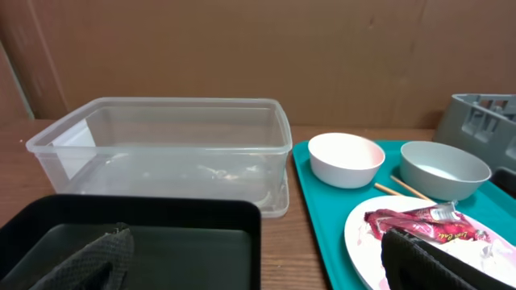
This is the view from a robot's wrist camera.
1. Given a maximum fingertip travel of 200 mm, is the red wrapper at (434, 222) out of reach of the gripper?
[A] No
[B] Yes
B
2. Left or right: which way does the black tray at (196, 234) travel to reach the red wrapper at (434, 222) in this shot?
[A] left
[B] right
B
